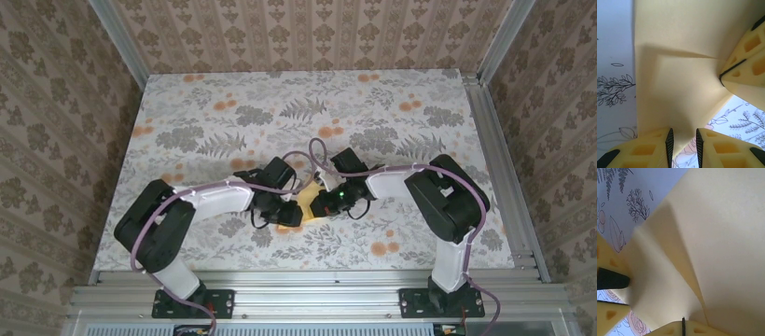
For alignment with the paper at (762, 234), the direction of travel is right.
